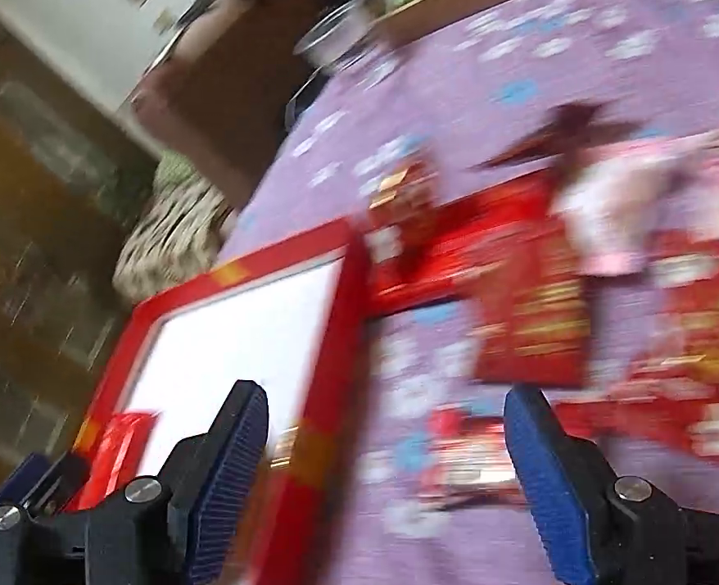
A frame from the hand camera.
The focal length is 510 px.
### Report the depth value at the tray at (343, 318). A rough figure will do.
10 inches

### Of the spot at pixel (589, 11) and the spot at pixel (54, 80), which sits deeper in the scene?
The spot at pixel (54, 80)

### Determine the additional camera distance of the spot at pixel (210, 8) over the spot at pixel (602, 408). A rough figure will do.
46 inches

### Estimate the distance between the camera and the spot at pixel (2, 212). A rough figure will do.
98 inches

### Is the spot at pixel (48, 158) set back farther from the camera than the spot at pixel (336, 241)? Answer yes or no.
Yes

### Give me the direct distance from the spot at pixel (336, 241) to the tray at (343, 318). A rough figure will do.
3 inches

